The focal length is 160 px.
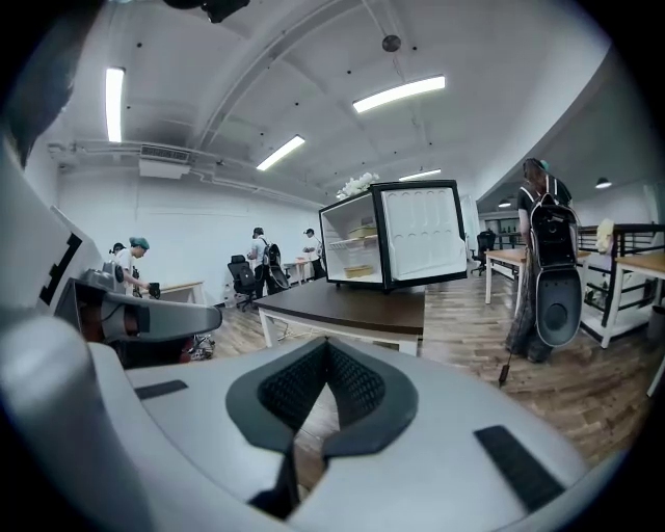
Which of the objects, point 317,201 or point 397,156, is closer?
point 397,156

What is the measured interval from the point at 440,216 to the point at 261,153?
423.3cm

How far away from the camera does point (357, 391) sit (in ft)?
0.238

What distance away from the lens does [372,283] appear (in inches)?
29.23

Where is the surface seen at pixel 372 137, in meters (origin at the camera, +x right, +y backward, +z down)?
(1.047, -3.261, -3.079)

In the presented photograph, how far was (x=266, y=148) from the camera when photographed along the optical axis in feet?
10.283

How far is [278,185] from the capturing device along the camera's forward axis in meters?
4.081

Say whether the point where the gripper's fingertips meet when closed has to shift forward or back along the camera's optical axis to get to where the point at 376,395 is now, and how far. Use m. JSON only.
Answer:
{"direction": "back", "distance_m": 0.049}

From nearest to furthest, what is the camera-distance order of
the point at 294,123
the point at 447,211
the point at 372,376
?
the point at 372,376, the point at 447,211, the point at 294,123

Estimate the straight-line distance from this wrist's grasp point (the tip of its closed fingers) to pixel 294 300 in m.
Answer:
0.680

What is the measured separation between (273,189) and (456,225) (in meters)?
4.356

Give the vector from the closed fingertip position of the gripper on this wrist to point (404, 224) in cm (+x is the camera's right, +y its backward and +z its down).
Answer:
(32.3, -51.9, -20.7)

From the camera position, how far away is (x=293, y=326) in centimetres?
201.6

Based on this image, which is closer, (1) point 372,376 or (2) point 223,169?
(1) point 372,376

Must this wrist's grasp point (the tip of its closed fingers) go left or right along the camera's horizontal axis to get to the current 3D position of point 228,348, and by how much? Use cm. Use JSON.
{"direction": "left", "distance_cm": 117.5}

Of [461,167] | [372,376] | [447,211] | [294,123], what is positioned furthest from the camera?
[461,167]

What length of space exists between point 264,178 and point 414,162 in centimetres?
446.3

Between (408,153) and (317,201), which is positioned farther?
(317,201)

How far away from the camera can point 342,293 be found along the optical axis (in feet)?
2.576

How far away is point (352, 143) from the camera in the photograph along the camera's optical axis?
3.480 m

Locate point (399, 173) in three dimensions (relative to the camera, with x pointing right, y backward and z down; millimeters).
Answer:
(2290, -4580, -2927)

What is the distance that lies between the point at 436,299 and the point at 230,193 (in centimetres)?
489.0

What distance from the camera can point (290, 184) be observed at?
14.324ft

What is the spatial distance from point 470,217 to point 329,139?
471.0 cm

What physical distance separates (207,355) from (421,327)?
199.5cm

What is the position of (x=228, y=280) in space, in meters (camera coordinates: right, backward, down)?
(-2.319, -3.186, 0.430)

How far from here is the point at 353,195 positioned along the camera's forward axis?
0.756 m
